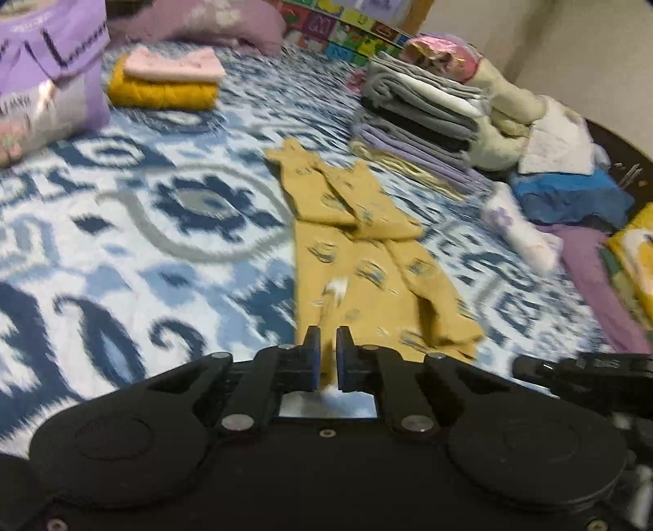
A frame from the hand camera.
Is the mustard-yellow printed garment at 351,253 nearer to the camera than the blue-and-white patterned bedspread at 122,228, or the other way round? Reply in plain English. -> In the comparison between the blue-and-white patterned bedspread at 122,228 and the mustard-yellow printed garment at 351,253, the closer to the camera is the blue-and-white patterned bedspread.
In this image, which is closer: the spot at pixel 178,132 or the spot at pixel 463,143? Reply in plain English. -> Of the two, the spot at pixel 178,132 and the spot at pixel 463,143, the one nearest the camera is the spot at pixel 178,132.
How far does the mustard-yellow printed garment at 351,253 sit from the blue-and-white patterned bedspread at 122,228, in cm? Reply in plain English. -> The Euclidean distance from the blue-and-white patterned bedspread at 122,228 to the mustard-yellow printed garment at 351,253 measures 19.7 cm.
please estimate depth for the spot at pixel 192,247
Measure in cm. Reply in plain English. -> Seen from the camera, the spot at pixel 192,247 lies at a depth of 21.5 cm.
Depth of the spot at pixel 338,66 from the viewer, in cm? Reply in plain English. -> Seen from the camera, the spot at pixel 338,66 lies at a depth of 138.9 cm.
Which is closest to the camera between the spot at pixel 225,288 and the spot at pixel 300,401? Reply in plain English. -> Comparing how far the spot at pixel 225,288 and the spot at pixel 300,401 are from the camera, the nearer is the spot at pixel 300,401.
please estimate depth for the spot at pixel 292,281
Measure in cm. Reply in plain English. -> The picture puts the spot at pixel 292,281 at a depth of 23.5 cm.
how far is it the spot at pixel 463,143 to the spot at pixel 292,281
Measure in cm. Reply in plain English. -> The straight-line distance between the spot at pixel 463,143 and the spot at pixel 292,281 is 47.4 cm.
